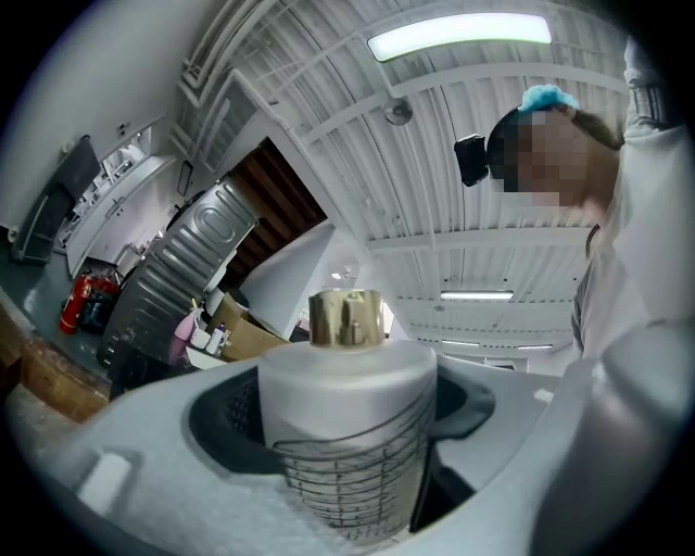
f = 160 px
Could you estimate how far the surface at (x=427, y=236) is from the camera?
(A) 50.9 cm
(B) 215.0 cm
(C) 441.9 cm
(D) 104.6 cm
(B)
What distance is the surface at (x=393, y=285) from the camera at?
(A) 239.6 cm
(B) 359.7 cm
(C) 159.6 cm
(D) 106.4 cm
(B)
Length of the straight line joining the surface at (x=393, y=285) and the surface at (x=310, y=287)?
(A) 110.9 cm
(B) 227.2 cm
(B)
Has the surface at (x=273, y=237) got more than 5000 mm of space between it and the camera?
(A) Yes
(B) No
(B)
